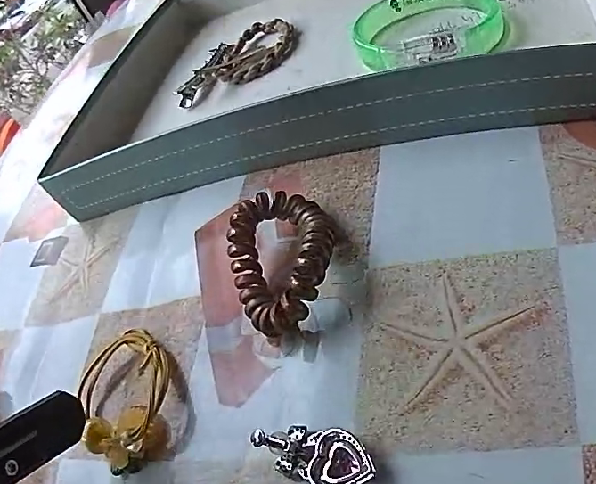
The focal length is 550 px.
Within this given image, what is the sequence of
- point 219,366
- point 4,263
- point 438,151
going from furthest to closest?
point 4,263
point 438,151
point 219,366

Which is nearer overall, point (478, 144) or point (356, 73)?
point (478, 144)

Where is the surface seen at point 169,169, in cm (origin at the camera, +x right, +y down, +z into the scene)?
(-6.1, -3.5, 25.3)

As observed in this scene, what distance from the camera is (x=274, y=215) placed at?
0.680 feet

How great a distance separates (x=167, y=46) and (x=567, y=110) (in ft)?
0.99

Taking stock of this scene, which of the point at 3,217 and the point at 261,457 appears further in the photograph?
the point at 3,217

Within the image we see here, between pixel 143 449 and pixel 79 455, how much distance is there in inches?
1.53

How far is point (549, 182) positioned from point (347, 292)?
0.08 metres

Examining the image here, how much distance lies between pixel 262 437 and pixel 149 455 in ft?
0.18

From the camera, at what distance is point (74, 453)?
19.4cm

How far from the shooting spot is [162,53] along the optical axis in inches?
15.13

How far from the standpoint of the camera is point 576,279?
0.15m

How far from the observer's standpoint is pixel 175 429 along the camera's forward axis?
0.585 feet

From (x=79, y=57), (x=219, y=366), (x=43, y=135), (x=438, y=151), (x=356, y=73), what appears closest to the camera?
(x=219, y=366)

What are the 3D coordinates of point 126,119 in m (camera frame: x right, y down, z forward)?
(-0.114, -0.082, 0.342)

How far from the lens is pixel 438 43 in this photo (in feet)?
0.75

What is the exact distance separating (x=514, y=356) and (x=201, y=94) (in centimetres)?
24.5

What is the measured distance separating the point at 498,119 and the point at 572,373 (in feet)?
0.36

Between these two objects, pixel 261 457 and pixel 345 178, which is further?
pixel 345 178

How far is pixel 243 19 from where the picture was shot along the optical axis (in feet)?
1.25

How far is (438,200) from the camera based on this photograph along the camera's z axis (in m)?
0.19

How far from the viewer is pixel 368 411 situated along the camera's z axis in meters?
0.15

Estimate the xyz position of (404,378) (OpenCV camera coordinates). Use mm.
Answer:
(30, 39, 153)
